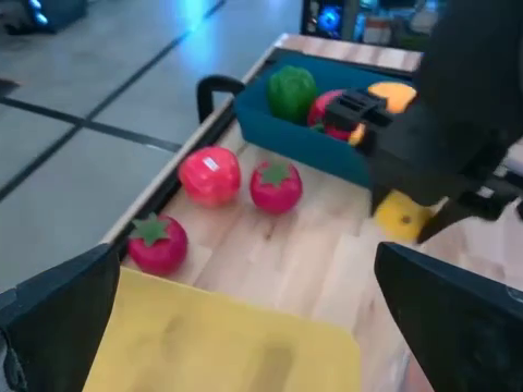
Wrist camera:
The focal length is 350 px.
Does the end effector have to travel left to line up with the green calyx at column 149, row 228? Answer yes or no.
Yes.

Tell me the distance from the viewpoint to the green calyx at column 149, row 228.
In this image, the depth of the green calyx at column 149, row 228 is roughly 0.387 m.

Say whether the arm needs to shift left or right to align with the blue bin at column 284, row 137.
The side of the gripper that the blue bin is on is the right.

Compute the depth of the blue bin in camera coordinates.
In this image, the depth of the blue bin is roughly 0.513 m.

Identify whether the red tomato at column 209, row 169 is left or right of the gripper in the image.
Relative to my fingers, the red tomato at column 209, row 169 is on my left.

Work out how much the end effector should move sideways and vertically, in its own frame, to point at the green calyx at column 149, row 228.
Aligning the claw with the green calyx at column 149, row 228 in the gripper's own frame takes 0.082 m left and 0.106 m down.

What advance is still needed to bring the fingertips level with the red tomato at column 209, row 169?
Along the gripper's pointing direction, the red tomato at column 209, row 169 lies ahead of the fingertips by 0.336 m.

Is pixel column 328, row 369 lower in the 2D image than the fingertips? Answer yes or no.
Yes.

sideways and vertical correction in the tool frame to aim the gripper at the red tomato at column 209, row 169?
To line the gripper up with the red tomato at column 209, row 169 in its own frame, it should move 0.018 m left and 0.061 m down.

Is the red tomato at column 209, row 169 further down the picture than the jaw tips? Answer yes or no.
No.

